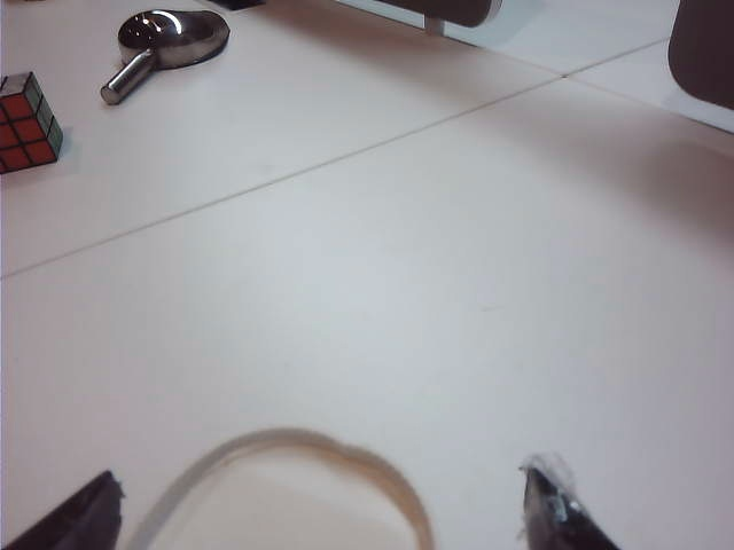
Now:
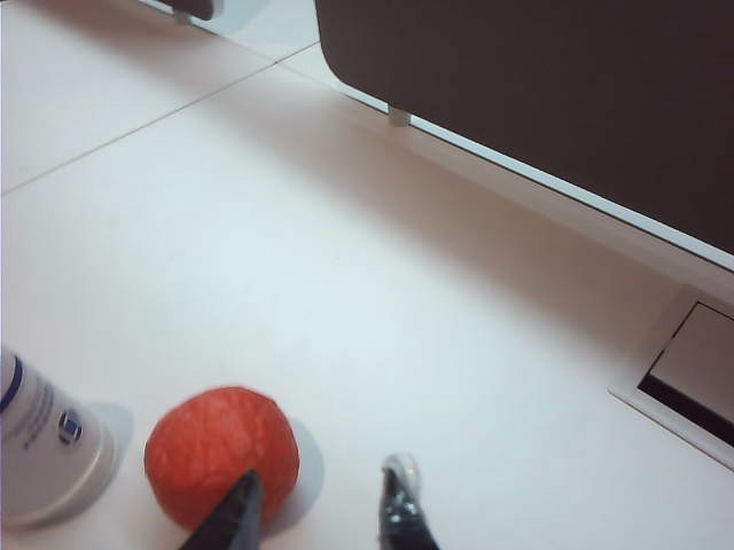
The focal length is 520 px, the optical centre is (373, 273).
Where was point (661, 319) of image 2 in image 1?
out of view
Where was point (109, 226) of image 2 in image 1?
[380, 249]
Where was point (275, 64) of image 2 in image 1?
[565, 78]
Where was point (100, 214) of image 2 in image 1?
[365, 233]
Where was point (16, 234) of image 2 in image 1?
[256, 244]
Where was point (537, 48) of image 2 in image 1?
out of view
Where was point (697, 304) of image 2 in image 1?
out of view
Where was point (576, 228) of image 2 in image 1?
out of view
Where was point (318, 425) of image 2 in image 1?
out of view
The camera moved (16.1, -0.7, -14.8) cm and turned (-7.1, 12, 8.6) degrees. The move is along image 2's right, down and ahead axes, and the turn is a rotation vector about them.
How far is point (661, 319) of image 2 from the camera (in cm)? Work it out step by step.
Match in image 1: out of view, so can't triangulate
Depth by eye ≈ 36.0 cm
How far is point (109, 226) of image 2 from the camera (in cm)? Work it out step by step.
Match in image 1: (380, 249)
Lens distortion: small
With the camera's turn undone = (380, 249) rotated by (7.1, -12, -8.6) degrees = (261, 190)
Disparity in x = 261 − 109 = 152 px
Pixels from centre = 261 − 373 = -112 px
Depth = (focal length × move right − pixels from centre × move ahead) / disparity = (520 × 16.1 − (-112) × (-14.8)) / 152 = (8372 − 1657.6) / 152 = 6714.4 / 152 = 44.2 cm
